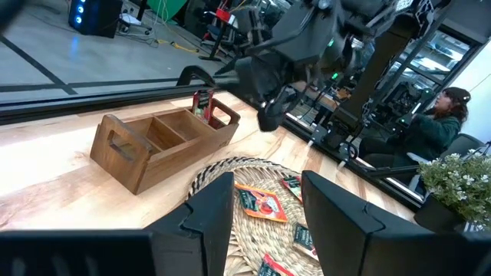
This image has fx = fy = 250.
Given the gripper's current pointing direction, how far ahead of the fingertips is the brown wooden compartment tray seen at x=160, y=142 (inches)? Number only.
9.2
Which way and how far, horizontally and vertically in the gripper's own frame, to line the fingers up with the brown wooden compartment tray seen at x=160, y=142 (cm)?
13.4 left / 6.7 down
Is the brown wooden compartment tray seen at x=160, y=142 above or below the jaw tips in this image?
above
